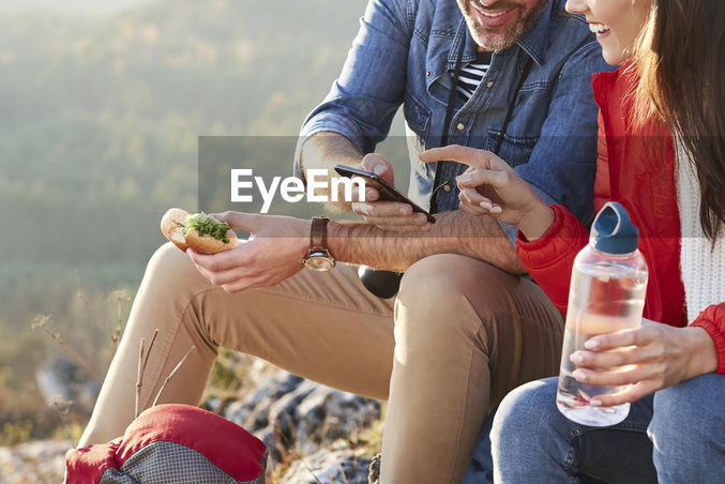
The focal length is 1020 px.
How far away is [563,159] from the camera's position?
291cm

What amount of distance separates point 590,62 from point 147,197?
198ft

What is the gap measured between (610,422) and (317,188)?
1.36m

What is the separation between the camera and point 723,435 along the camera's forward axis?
6.10 feet

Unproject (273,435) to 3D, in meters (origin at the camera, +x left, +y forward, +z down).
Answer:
(0.41, 4.87, 0.90)

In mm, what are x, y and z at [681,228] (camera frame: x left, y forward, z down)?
(-743, 2353, -31)

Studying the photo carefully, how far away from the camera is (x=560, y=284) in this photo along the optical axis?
2.47 metres

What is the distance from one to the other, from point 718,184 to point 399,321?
0.86 m

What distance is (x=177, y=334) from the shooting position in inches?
117

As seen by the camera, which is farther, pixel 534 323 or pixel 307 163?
pixel 307 163

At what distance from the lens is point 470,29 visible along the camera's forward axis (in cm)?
318

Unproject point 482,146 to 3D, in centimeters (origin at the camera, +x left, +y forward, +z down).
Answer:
(-39, 327, -31)

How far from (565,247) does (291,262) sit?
2.85 ft

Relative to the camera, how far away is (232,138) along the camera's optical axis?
3922 mm

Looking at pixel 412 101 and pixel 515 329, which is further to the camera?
pixel 412 101

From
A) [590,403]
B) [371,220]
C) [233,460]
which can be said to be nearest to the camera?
[590,403]

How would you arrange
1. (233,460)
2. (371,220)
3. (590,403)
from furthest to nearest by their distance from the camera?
(371,220) → (233,460) → (590,403)

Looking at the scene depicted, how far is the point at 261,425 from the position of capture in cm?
513

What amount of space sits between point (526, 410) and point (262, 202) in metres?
1.34

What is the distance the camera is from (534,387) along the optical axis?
2.16m

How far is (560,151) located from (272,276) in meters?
0.90

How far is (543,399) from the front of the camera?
2.12 m

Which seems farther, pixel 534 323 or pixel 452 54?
pixel 452 54
